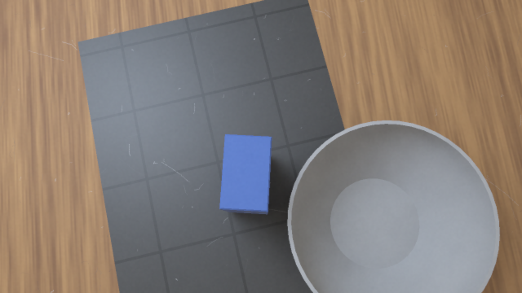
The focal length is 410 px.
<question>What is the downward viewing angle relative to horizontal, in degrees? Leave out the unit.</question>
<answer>79</answer>
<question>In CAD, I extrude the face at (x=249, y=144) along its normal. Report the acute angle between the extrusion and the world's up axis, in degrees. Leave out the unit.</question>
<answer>0</answer>
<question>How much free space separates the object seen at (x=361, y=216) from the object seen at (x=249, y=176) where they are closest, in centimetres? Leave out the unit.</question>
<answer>1.4</answer>
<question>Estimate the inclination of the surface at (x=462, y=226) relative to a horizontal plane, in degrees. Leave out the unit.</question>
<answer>53</answer>
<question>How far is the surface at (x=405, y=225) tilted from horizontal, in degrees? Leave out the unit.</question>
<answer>0</answer>
